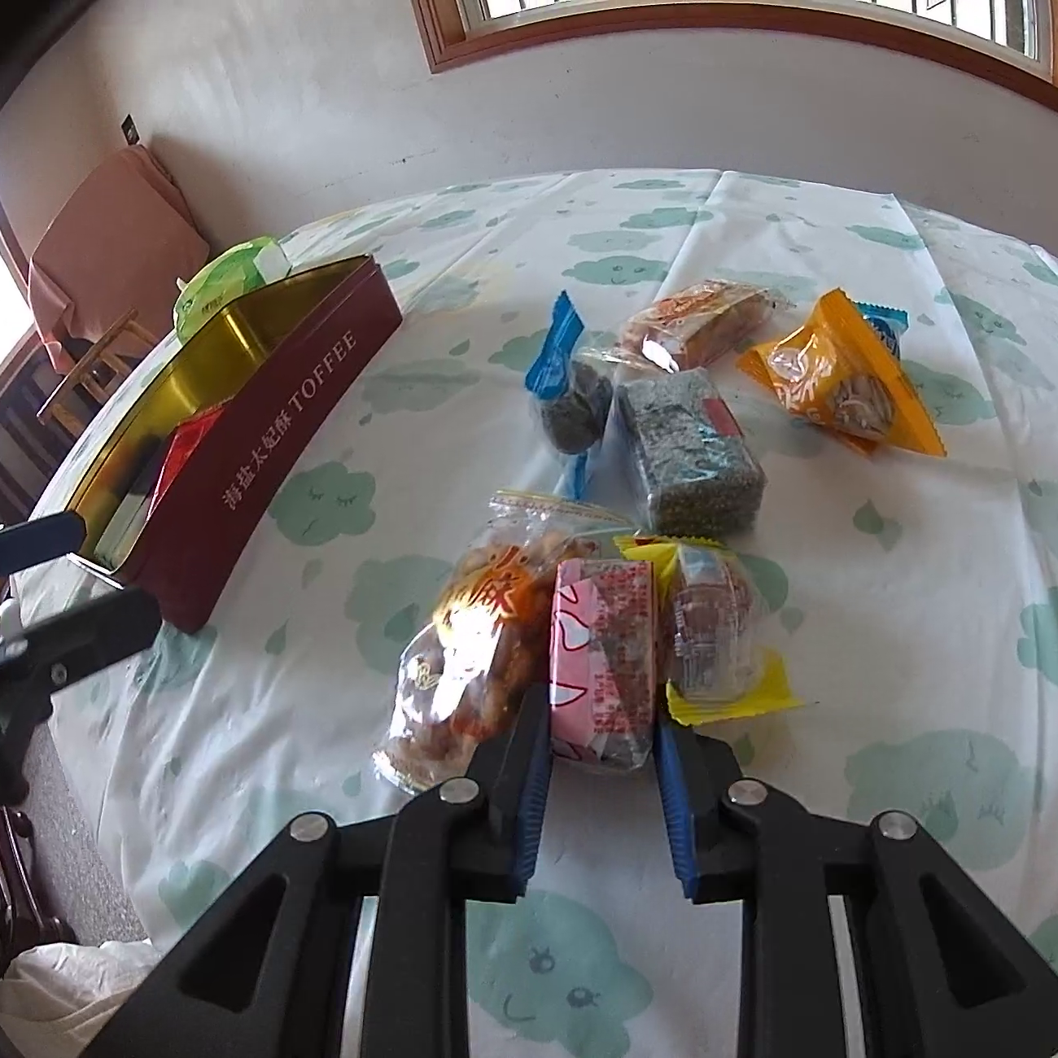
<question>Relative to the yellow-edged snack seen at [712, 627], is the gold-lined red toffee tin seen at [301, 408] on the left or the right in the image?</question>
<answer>left</answer>
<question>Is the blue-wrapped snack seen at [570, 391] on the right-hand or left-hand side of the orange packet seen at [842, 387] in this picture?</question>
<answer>left</answer>
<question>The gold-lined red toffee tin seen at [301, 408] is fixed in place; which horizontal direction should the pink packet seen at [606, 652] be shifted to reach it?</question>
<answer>left</answer>
